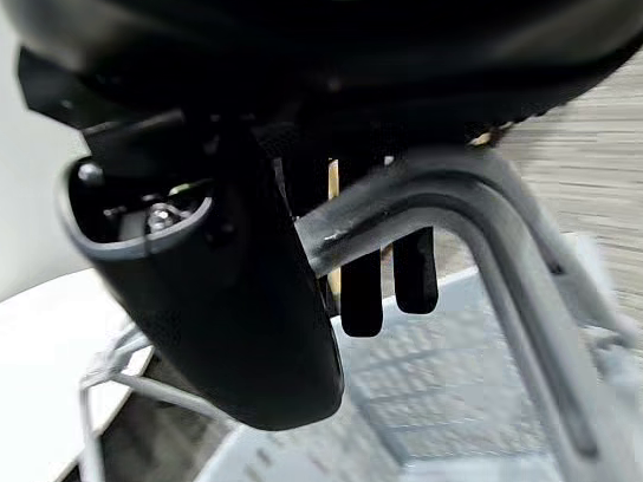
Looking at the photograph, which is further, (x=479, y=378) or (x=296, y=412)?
(x=479, y=378)

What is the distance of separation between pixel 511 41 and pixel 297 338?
5.9 centimetres

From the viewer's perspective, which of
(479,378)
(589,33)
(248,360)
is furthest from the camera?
(479,378)

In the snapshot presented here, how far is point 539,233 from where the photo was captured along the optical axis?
0.313ft

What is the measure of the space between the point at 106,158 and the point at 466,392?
13.75 inches

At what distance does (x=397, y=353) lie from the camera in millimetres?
329

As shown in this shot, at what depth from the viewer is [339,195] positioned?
3.40 inches

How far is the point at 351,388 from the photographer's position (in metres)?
0.362

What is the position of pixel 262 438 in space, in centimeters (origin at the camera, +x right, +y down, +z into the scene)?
(-4.8, 16.2, 28.4)

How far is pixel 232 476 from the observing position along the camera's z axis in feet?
0.850

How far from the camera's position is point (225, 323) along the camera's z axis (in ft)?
0.204

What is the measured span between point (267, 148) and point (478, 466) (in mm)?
408

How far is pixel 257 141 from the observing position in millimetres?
64

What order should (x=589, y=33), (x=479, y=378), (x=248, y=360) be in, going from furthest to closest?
(x=479, y=378) > (x=248, y=360) > (x=589, y=33)

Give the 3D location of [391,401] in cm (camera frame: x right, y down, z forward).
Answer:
(7.2, 16.5, 35.4)

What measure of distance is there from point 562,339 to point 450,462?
394 mm

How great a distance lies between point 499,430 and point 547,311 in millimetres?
351

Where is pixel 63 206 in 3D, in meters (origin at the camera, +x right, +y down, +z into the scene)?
(-0.040, -0.005, 0.057)

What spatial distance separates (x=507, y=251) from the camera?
62 millimetres

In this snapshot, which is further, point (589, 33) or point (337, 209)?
point (337, 209)

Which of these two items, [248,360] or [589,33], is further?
[248,360]

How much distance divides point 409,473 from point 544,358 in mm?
404

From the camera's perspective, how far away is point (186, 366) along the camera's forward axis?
6.9 centimetres
